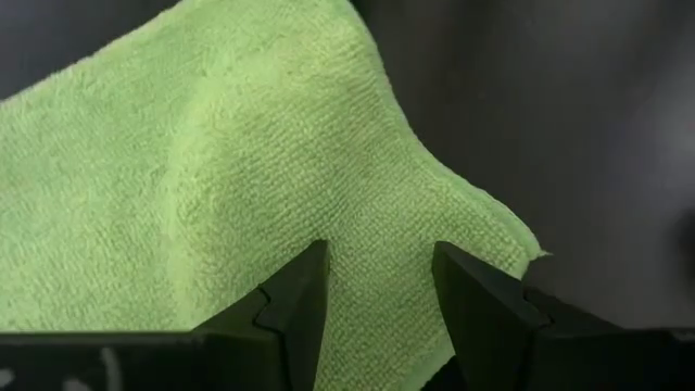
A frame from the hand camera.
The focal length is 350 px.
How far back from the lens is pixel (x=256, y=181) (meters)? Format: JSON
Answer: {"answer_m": 0.114}
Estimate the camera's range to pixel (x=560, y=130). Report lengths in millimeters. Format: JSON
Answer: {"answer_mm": 121}
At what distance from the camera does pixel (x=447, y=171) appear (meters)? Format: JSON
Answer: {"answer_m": 0.118}
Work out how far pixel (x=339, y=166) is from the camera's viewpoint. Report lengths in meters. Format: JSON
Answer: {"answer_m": 0.117}
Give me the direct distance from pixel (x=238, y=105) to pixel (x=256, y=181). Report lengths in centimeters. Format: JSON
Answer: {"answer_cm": 2.8}
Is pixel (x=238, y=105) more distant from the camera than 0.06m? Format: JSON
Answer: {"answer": true}
